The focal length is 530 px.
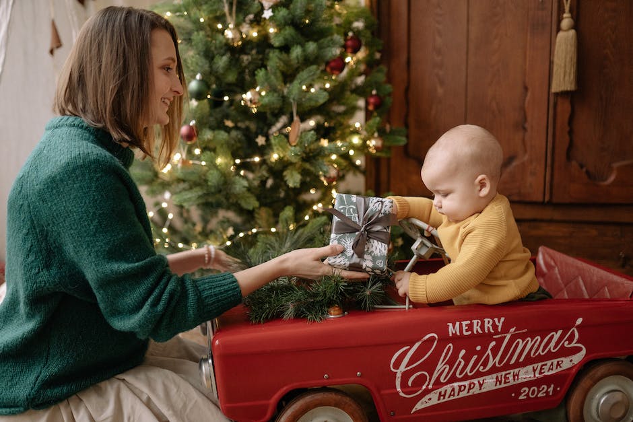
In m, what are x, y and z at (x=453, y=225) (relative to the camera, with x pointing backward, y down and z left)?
(-1.26, 0.03, -0.33)

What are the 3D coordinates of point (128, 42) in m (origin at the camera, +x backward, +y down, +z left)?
(-1.06, -0.34, 0.37)

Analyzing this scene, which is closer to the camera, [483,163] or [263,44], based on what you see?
[483,163]

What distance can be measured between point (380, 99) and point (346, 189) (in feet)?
1.63

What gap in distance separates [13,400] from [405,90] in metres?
1.96

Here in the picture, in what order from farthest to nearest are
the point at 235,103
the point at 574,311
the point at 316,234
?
the point at 235,103 > the point at 316,234 > the point at 574,311

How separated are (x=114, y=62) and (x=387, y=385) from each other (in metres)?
0.87

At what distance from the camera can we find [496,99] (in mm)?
2320

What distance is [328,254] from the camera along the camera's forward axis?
1.14 m

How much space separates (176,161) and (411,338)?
1.20m

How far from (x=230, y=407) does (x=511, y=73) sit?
186 centimetres

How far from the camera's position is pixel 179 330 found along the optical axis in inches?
39.4

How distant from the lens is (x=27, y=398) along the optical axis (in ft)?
3.18

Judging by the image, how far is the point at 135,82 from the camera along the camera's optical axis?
1062 mm

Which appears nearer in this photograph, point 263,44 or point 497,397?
point 497,397

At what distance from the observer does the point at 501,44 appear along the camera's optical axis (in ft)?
7.45

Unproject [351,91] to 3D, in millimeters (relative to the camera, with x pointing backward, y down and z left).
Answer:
(-2191, -496, -146)

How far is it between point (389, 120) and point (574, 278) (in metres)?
1.19

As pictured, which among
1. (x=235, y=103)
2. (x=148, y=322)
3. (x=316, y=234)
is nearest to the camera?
(x=148, y=322)

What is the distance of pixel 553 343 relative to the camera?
3.94 feet

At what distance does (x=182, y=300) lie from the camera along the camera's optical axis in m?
1.01

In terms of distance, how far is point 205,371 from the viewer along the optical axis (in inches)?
43.9
